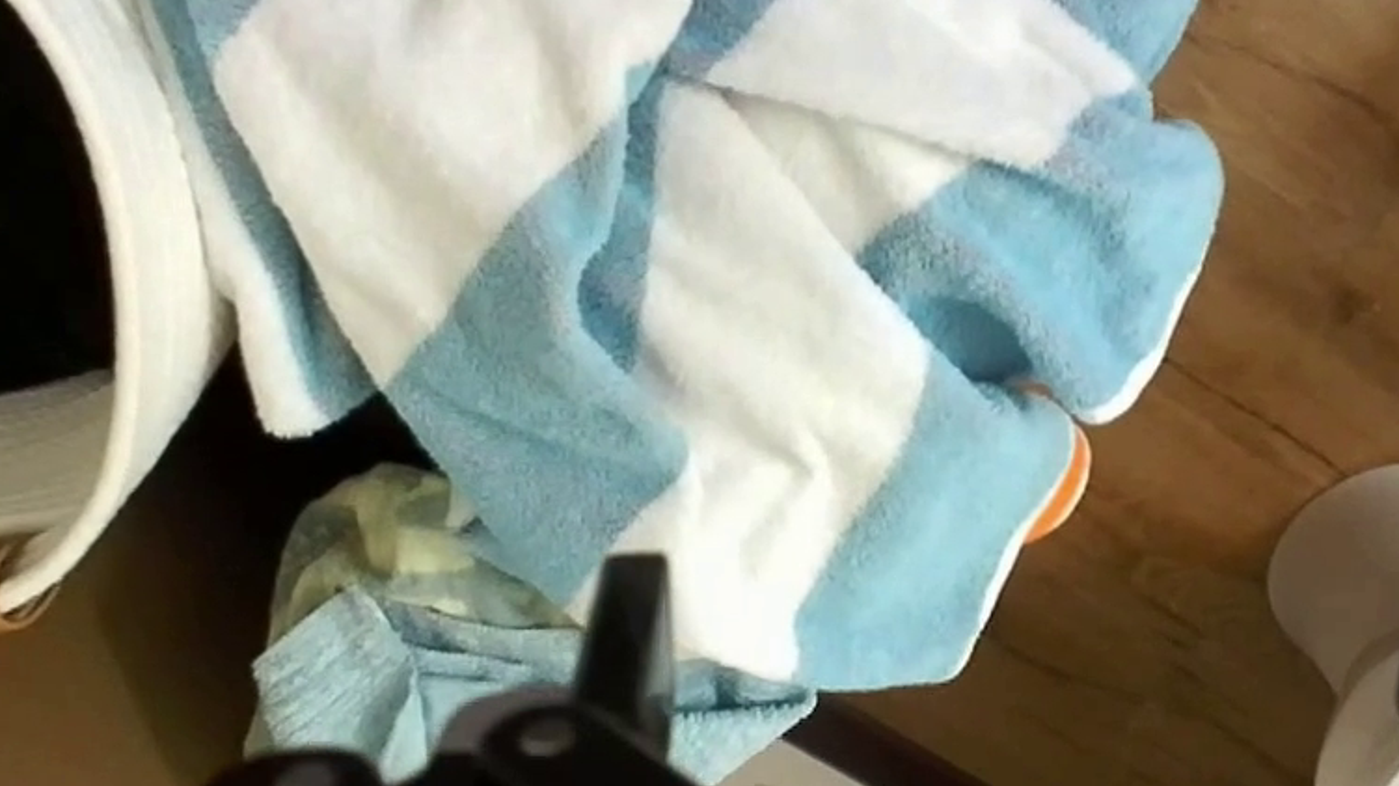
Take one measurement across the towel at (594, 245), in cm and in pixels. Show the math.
Actual size ~ 35.5 cm
Edge pixels: (207, 245), (1204, 245)
Size in pixels = 1204 - 207 = 997 px
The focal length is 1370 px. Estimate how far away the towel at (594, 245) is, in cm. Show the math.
Depth = focal length * actual size / size in pixels = 1370 * 35.5 / 997 = 48.8 cm
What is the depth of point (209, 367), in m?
0.515
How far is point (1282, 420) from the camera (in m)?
1.320
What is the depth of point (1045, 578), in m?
1.403
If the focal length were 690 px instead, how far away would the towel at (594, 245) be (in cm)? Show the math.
Depth = focal length * actual size / size in pixels = 690 * 35.5 / 997 = 24.6 cm
